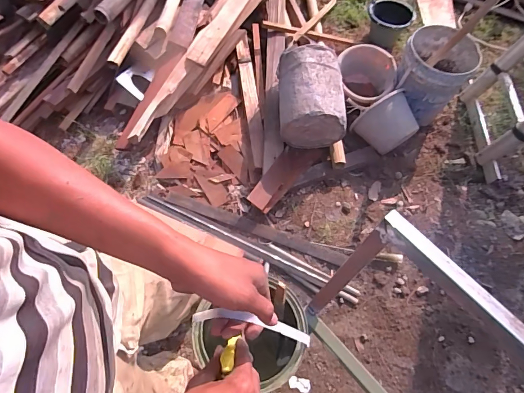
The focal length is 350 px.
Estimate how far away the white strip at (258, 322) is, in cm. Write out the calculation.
Edge pixels: (195, 312), (310, 337)
True span ≈ 15.3 cm
Span in pixels = √((310 − 195)² + (337 − 312)²) = 118 px
Distance from the camera = focal length × true span ÷ span in pixels = 350 × 15.3 ÷ 118 = 45.4 cm
